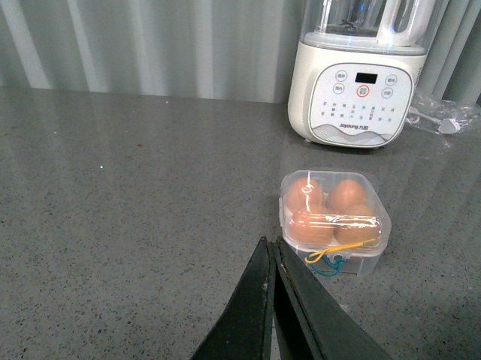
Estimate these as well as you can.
Relative to my fingertips, how far to the side is the egg at (348, 194)?
[a] 10.5cm left
[b] 10.5cm right
b
What is the projected distance from the fingertips to the egg at (348, 194) along the approach direction?
[a] 19.1cm
[b] 11.9cm
a
